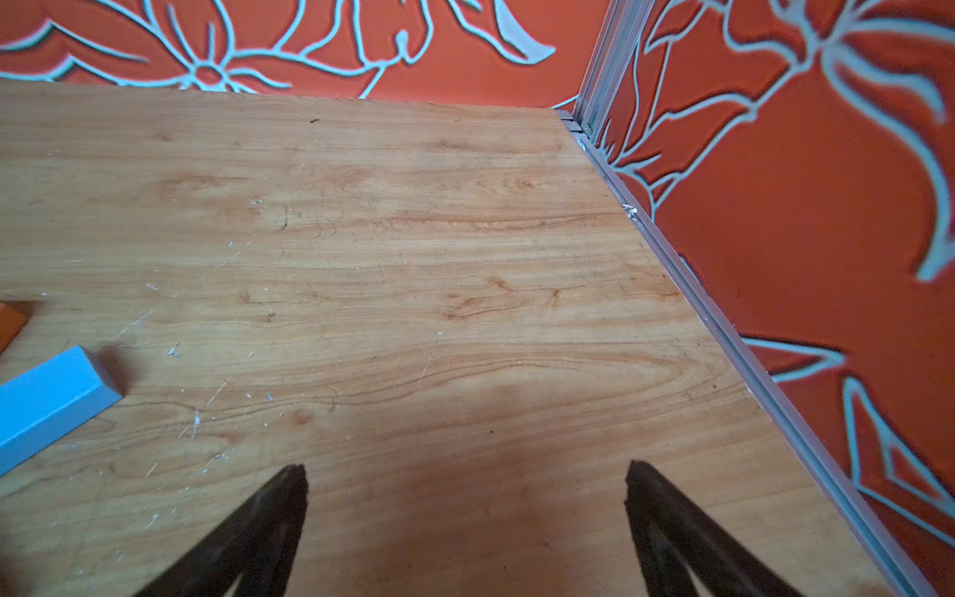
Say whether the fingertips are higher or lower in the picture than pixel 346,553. higher
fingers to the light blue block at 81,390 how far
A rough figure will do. 18 cm
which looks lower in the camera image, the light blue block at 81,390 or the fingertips the fingertips
